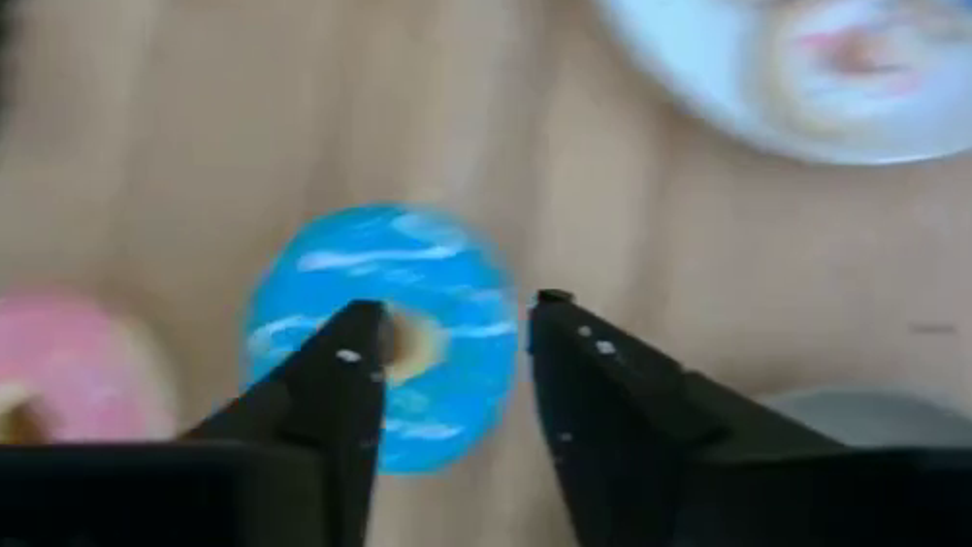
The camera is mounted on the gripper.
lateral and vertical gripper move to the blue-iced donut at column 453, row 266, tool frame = 5 millimetres right, 22 millimetres down
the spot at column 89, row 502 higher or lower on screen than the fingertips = lower
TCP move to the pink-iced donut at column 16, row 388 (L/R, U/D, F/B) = 112 millimetres left, 48 millimetres down, 42 millimetres forward
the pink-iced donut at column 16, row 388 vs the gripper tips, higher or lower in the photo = lower
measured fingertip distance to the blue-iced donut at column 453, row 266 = 68 millimetres
